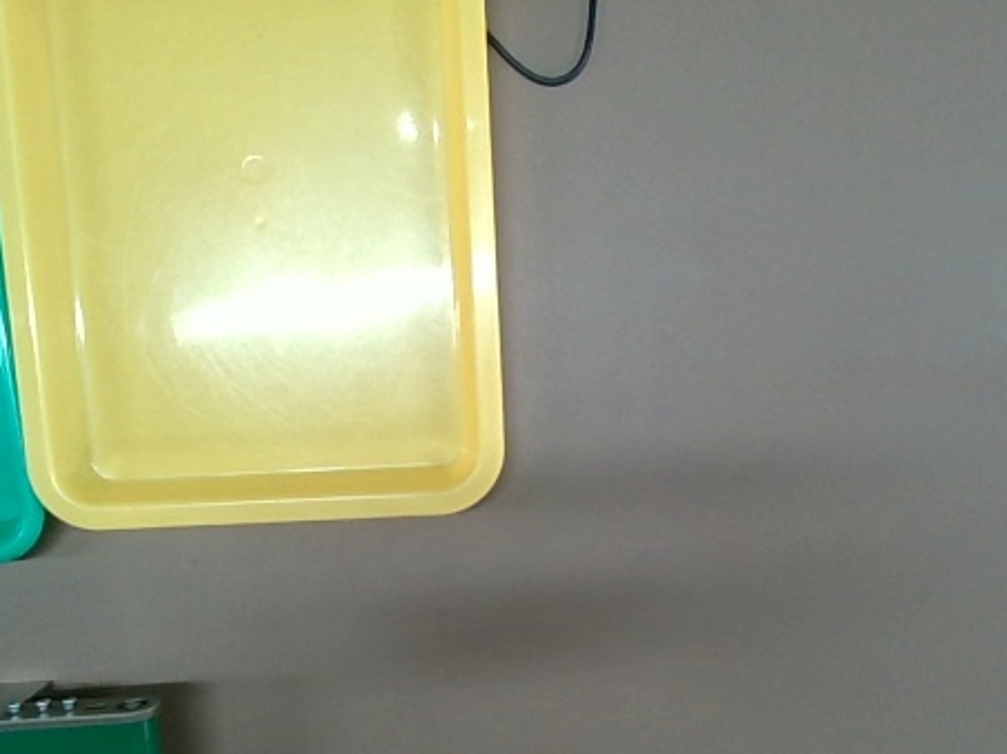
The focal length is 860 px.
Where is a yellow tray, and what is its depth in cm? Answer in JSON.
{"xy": [243, 139], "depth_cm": 47.8}
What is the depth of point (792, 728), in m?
0.535
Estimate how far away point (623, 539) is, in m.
0.516
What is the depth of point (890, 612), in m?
0.527
